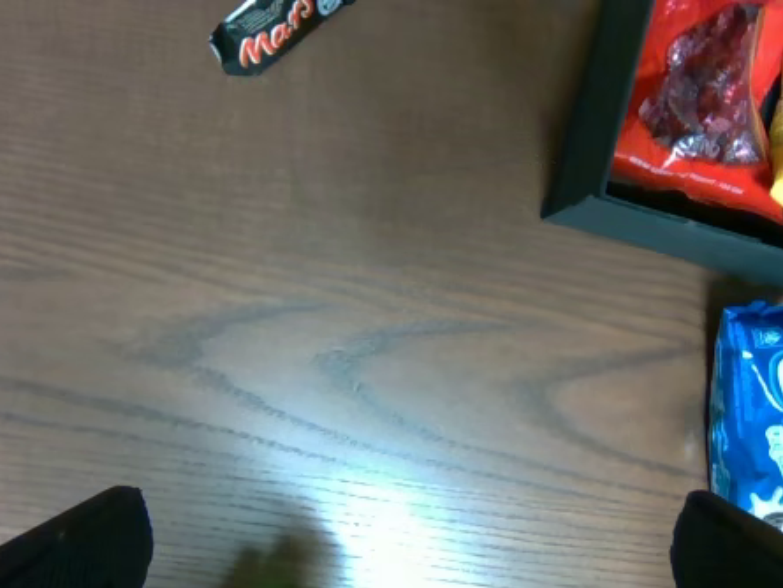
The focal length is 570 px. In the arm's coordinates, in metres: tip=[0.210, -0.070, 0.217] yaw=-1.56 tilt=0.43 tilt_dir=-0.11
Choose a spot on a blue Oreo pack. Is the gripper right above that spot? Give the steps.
Blue Oreo pack: at (761, 377)
Going straight down, the gripper lands at: (382, 365)
Error right in the picture ≈ 0.194 m
Error up in the picture ≈ -0.001 m
Picture right, in the arm's axes = (cos(yaw), sin(yaw)) = (cos(-1.56), sin(-1.56)) = (0.011, -1.000)
Picture up, in the arm's axes = (-sin(yaw), cos(yaw)) = (1.000, 0.011)
Move = error right * picture right + error up * picture up = 0.194 * (0.011, -1.000) + (-0.001) * (1.000, 0.011) = (0.001, -0.194) m
Goal = tip + move = (0.210, -0.070) + (0.001, -0.194) = (0.211, -0.264) m
Distance to move = sqrt(0.001^2 + (-0.194)^2) = 0.194 m
Lined up (within 0.02 m)? 0.194 >= 0.02, so no
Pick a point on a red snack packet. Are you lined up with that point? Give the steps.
Red snack packet: at (694, 148)
Going straight down, the gripper lands at: (382, 365)
Error right in the picture ≈ 0.153 m
Error up in the picture ≈ 0.114 m
Picture right, in the arm's axes = (cos(yaw), sin(yaw)) = (cos(-1.56), sin(-1.56)) = (0.011, -1.000)
Picture up, in the arm's axes = (-sin(yaw), cos(yaw)) = (1.000, 0.011)
Move = error right * picture right + error up * picture up = 0.153 * (0.011, -1.000) + 0.114 * (1.000, 0.011) = (0.116, -0.152) m
Goal = tip + move = (0.210, -0.070) + (0.116, -0.152) = (0.326, -0.222) m
Distance to move = sqrt(0.116^2 + (-0.152)^2) = 0.191 m
Lined up (within 0.02 m)? 0.191 >= 0.02, so no
